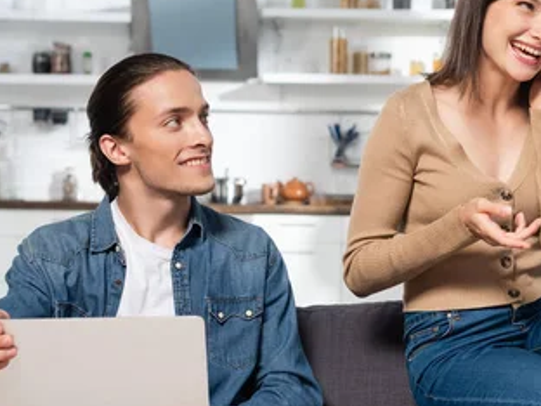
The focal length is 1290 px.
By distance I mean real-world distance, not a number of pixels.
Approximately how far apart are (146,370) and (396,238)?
1.87ft

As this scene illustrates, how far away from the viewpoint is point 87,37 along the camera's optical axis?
651cm

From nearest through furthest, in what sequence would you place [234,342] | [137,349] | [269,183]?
[137,349]
[234,342]
[269,183]

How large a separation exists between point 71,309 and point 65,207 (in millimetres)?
3672

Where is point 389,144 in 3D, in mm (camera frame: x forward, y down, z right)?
(2293, -103, 212)

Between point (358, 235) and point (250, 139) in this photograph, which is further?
point (250, 139)

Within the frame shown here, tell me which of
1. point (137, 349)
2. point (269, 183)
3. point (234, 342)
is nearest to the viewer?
point (137, 349)

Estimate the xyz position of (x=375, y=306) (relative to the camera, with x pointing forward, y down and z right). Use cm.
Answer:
(244, 20, 20)

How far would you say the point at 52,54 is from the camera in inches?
251

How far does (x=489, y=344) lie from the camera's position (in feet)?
7.39

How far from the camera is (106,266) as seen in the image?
2237mm

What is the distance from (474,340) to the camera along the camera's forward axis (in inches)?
88.5

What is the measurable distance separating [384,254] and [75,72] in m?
4.53

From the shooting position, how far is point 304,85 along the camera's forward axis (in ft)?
21.2

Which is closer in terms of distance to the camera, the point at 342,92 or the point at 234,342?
the point at 234,342

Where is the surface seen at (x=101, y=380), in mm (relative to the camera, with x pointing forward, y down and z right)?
(1858, 252, -240)

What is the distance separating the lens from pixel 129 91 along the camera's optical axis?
2.28 m

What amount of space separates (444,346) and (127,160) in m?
0.65

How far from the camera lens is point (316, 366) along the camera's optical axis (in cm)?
236

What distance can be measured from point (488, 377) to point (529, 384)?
80mm

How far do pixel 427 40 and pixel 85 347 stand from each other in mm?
4819

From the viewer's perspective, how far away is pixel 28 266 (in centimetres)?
222

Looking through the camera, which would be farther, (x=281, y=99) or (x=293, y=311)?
(x=281, y=99)
